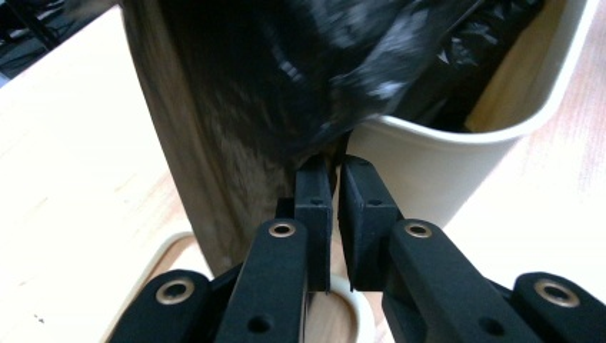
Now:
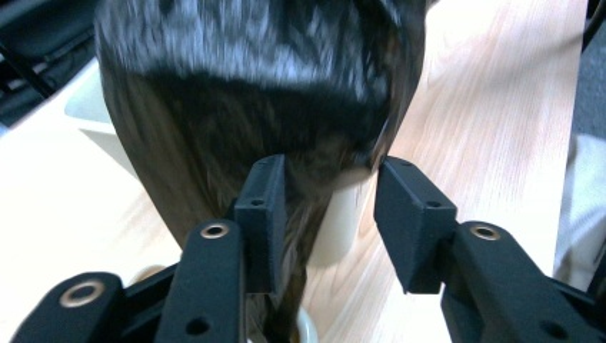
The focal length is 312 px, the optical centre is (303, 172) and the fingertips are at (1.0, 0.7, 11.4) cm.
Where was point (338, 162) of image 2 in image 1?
[517, 102]
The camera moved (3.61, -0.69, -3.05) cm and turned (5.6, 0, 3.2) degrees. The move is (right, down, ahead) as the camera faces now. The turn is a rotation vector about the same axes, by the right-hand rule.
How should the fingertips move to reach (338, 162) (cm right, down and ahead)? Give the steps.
Match in image 1: (517, 102)
Lens distortion: small
Corrected for the turn = (517, 102) rotated by (-5.6, 0, -3.2) degrees = (510, 122)
Parallax in x = 510 - 338 = 172 px
Pixels from centre = 510 - 303 = 207 px
Depth = (focal length · move right - pixels from centre · move ahead) / parallax = (312 · 3.61 - 207 · (-3.05)) / 172 = (1126.32 - (-631.35)) / 172 = 1757.67 / 172 = 10.2 cm
Right of the camera = (x - centre x) · depth / focal length = (338 - 303) · 10.2 / 312 = 1.1 cm
Down from the camera = (y - centre y) · depth / focal length = (162 - 172) · 10.2 / 312 = -0.3 cm
From the fingertips = (right, down, depth) - fingertips = (1.1, -0.3, 10.2) - (1.0, 0.7, 11.4) = (0.1, -1.0, -1.2) cm
Between the fingers? maybe
